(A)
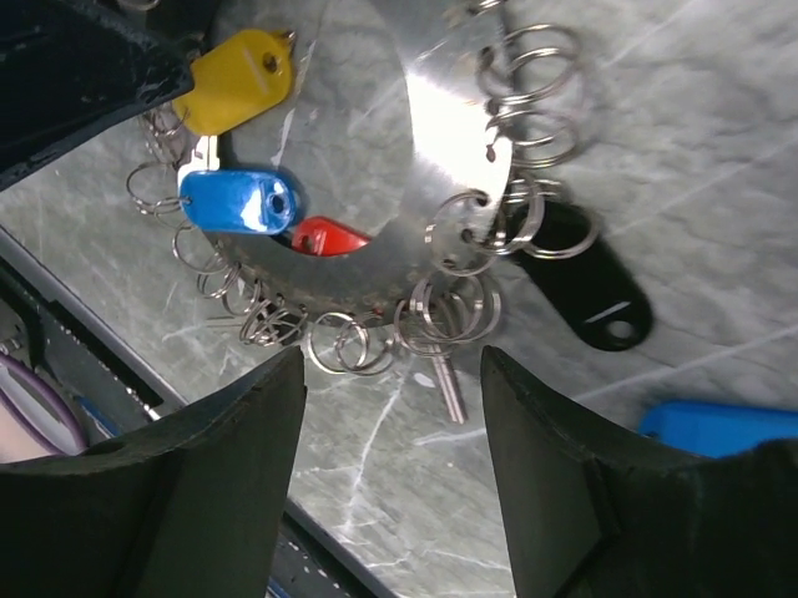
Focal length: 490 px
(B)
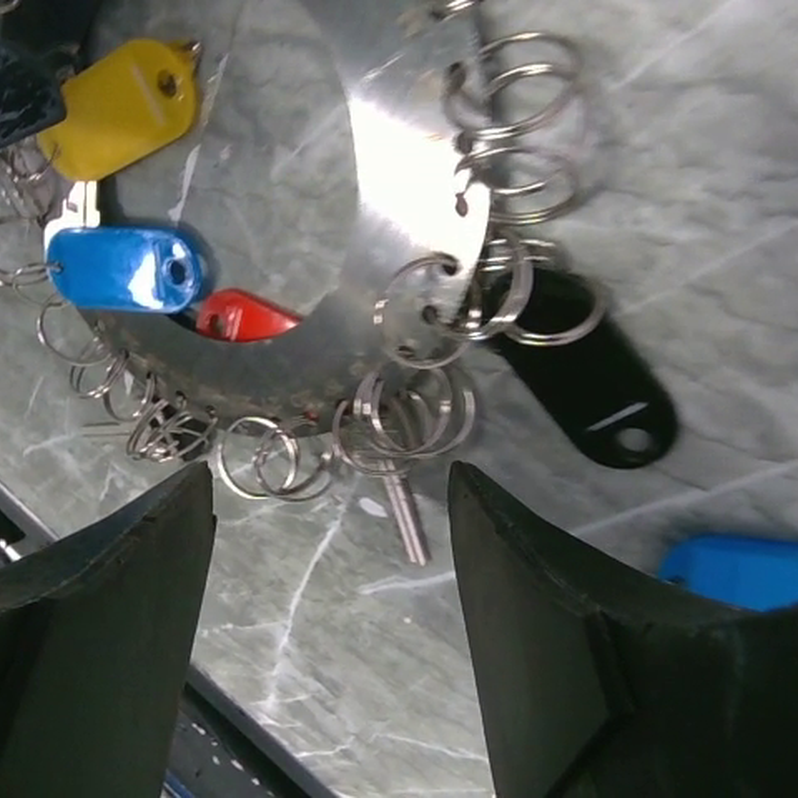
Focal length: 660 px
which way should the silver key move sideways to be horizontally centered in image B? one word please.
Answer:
right
